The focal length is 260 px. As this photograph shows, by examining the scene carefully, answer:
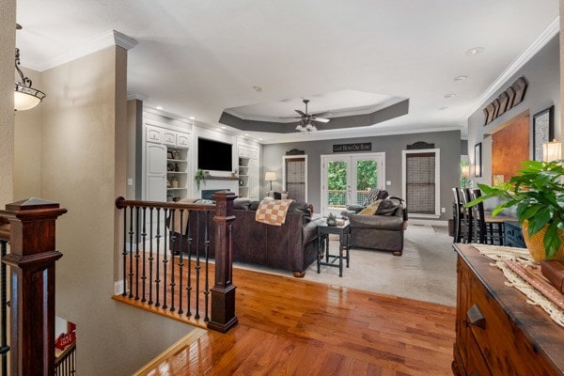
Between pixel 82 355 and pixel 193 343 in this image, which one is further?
pixel 82 355

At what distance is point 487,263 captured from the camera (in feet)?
3.73

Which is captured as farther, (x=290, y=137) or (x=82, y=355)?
(x=290, y=137)

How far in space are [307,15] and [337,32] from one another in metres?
0.42

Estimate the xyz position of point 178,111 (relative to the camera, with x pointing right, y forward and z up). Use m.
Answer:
(-2.19, 5.50, 1.61)

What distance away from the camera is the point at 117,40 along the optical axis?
2.72 metres

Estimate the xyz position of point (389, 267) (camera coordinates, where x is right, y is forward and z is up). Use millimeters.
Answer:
(1521, 3693, -1123)

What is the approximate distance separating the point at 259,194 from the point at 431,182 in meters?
5.35

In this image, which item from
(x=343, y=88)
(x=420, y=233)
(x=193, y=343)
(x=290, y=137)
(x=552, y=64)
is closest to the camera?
(x=193, y=343)

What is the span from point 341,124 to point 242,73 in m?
3.94

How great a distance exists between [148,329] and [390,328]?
2197 millimetres

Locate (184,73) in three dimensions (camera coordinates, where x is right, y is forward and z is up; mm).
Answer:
(-1386, 3723, 1627)

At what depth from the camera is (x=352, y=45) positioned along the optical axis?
2898mm

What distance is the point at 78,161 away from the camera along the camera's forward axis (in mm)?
2902

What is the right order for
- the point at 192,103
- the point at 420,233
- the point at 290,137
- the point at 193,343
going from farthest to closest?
the point at 290,137 → the point at 420,233 → the point at 192,103 → the point at 193,343

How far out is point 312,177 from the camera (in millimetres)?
8688

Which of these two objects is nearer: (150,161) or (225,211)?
(225,211)

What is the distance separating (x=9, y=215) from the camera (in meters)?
0.82

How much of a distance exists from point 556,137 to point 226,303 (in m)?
3.50

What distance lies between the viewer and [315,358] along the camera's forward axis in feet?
5.77

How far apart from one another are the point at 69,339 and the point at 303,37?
18.4ft

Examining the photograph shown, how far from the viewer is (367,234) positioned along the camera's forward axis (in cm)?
448

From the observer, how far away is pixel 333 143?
8.36 metres
